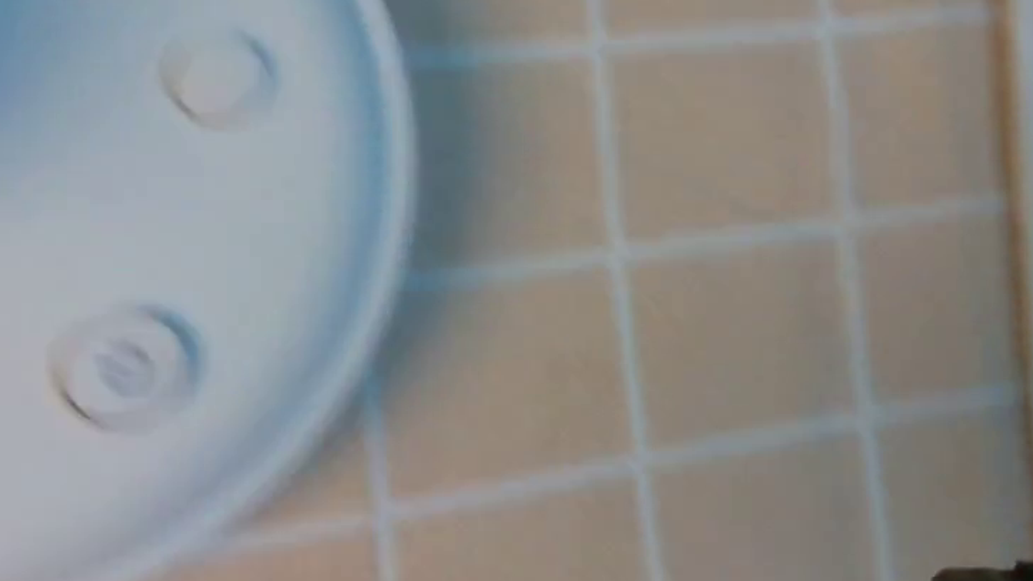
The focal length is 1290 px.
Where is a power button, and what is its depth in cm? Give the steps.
Position in the image: (127, 351)
Edge pixels: (53, 369), (196, 369)
Size in the image = 196 − 53 = 143 px
Real size ≈ 1.6 cm
Depth = focal length × real size ÷ size in the image = 1290 × 1.6 ÷ 143 = 14.4 cm
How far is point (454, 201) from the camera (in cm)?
20.7
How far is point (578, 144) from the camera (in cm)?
21.5
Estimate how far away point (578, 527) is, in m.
0.21
